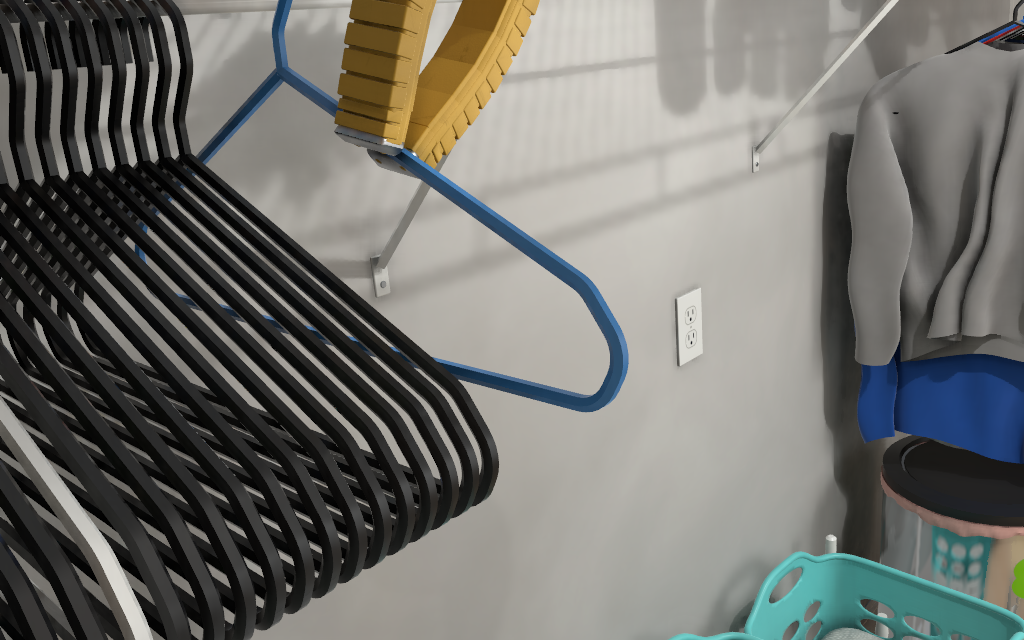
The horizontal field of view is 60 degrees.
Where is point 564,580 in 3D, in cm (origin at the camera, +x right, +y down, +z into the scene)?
(7.6, 37.5, 127.6)

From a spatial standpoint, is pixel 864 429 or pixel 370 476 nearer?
pixel 370 476

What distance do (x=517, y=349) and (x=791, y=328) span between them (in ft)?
2.56

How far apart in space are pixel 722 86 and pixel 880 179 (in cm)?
40.8

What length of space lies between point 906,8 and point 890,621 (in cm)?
126.1

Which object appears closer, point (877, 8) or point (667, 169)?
point (667, 169)

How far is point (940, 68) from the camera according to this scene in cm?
151.2

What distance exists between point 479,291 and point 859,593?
112.7 cm

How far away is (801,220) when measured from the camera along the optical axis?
166.7cm

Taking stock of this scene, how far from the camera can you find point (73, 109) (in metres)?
0.40

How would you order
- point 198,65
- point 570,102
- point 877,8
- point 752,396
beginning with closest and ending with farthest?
1. point 198,65
2. point 570,102
3. point 752,396
4. point 877,8

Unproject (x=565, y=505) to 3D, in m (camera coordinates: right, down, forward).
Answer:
(0.076, 0.262, 1.252)

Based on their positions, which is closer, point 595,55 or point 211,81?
point 211,81

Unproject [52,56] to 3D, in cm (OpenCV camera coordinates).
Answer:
(-21.9, -12.6, 42.3)

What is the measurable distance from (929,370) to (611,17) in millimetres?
1014

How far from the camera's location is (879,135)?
62.29 inches

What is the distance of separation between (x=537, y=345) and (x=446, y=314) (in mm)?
173

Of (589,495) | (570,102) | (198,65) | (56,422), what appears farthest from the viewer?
(589,495)

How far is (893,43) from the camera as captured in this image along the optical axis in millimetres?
1865

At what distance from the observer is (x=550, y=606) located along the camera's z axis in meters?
1.26

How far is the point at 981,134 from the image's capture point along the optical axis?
1.52m

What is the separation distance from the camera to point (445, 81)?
1.391ft

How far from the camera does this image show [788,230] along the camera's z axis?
163.4 centimetres
